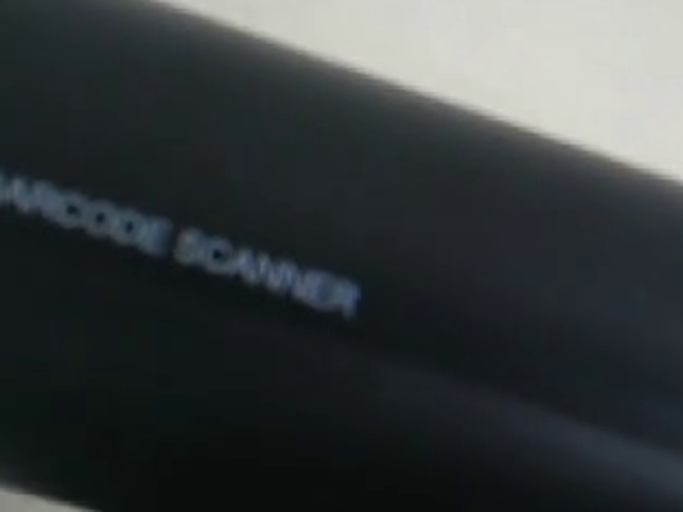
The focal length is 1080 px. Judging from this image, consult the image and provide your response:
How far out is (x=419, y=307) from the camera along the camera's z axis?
2.64 inches

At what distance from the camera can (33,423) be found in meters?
0.071

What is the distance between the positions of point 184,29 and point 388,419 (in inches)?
1.19

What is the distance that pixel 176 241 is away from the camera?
0.067 metres

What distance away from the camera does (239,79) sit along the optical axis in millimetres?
73

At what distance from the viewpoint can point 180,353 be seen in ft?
0.223

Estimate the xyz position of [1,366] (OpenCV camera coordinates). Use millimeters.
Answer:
(-21, 7, 69)

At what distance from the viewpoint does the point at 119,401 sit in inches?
2.73

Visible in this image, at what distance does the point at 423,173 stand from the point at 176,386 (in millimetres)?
21

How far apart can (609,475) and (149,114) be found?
37mm

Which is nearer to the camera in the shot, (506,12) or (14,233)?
(14,233)

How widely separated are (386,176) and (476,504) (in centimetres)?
2.2

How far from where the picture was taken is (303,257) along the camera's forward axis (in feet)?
0.221

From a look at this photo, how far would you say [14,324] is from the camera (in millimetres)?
68

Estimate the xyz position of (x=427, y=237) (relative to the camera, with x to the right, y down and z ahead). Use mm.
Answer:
(5, -1, 68)

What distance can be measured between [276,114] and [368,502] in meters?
0.026

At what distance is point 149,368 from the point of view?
6.8 cm

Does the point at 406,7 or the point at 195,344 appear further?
the point at 406,7

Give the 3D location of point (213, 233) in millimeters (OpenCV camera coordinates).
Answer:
(-8, -1, 68)
